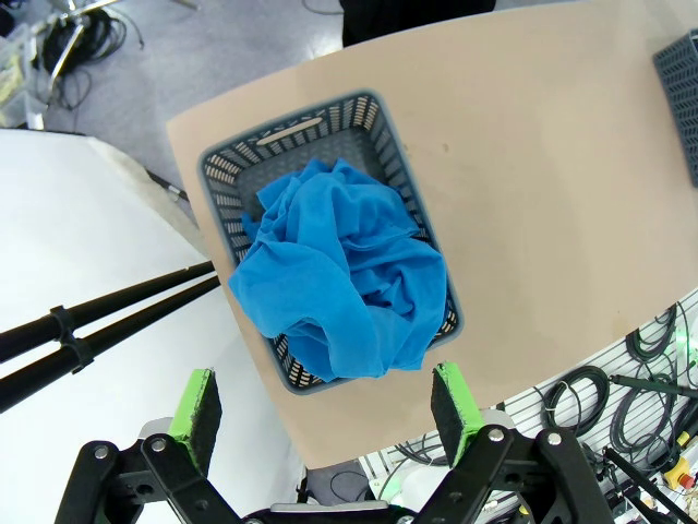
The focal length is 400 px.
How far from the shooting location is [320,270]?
31.9 cm

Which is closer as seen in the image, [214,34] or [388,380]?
[388,380]

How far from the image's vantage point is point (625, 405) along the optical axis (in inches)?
29.52

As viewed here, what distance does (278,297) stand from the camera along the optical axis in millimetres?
323

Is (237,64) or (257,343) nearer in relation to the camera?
(257,343)

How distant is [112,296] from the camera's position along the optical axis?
0.435m

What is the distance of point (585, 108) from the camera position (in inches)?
21.06

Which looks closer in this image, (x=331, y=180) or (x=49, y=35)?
(x=331, y=180)

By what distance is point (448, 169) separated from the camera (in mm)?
542

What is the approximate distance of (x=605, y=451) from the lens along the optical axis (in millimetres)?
724

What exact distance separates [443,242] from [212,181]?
0.323 m

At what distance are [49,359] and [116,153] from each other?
4.319 feet

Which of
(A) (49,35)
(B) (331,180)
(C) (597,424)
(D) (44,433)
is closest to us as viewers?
(B) (331,180)

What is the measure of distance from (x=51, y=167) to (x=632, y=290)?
149.8 centimetres

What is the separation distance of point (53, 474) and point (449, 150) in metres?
0.711

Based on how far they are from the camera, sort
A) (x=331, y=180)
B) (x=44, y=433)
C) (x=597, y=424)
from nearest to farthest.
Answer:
(x=331, y=180) → (x=44, y=433) → (x=597, y=424)

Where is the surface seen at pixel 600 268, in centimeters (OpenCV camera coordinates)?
(41.7, 0.4, 56.6)

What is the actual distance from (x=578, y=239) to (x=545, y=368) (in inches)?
8.48

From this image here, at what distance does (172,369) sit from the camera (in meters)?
0.761

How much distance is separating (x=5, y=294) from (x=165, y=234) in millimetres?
771

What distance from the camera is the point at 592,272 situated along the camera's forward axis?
1.860 ft

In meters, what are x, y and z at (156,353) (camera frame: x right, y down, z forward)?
(-0.403, 0.184, 0.754)

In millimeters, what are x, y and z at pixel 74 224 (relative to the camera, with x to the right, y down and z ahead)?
(-705, -105, 850)
